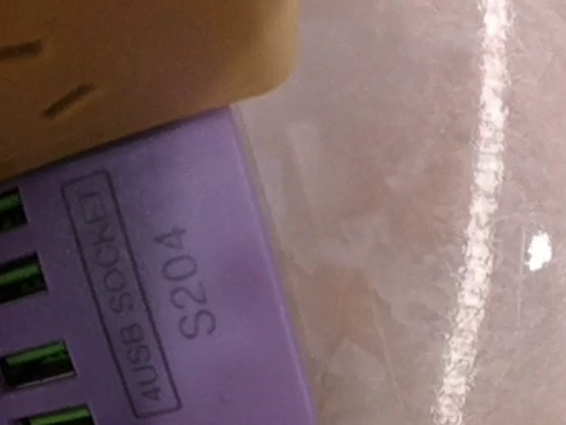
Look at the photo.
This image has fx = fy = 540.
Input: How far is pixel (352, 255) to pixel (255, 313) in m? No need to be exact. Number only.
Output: 0.03
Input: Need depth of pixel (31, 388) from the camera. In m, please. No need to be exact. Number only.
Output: 0.07
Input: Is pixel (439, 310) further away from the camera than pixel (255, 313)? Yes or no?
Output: yes
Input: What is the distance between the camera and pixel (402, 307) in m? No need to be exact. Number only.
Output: 0.10
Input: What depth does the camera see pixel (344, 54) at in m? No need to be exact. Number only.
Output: 0.10
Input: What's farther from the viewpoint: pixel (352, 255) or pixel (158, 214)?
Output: pixel (352, 255)
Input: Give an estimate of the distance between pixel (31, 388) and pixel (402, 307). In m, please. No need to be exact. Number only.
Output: 0.07
